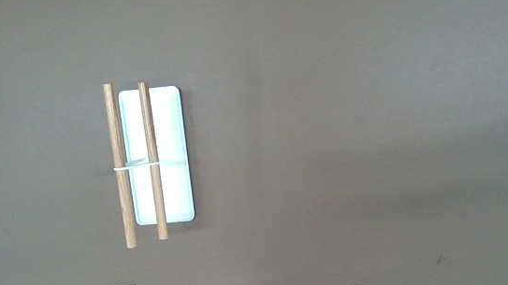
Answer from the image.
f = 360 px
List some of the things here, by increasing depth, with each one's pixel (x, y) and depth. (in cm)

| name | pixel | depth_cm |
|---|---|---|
| wooden stick | [109, 94] | 50.8 |
| wooden stick | [143, 88] | 53.2 |

